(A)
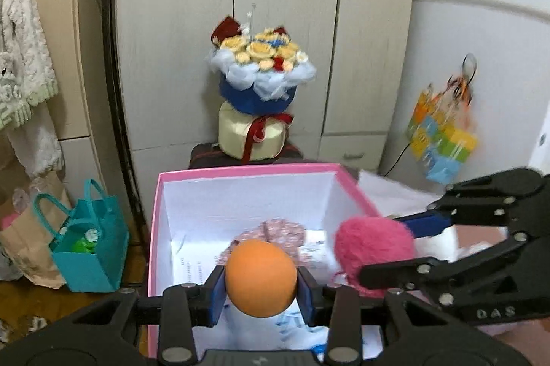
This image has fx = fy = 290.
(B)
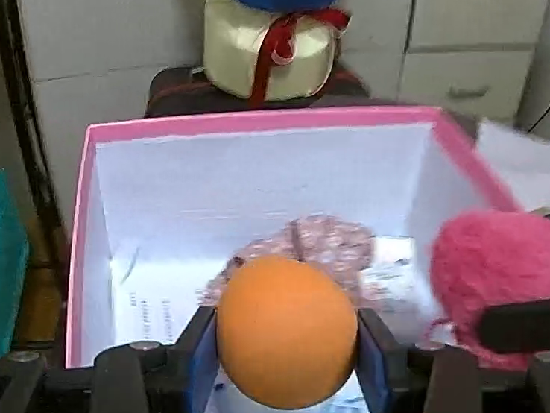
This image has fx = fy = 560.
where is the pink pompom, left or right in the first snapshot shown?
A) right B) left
A)
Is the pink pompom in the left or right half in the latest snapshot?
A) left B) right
B)
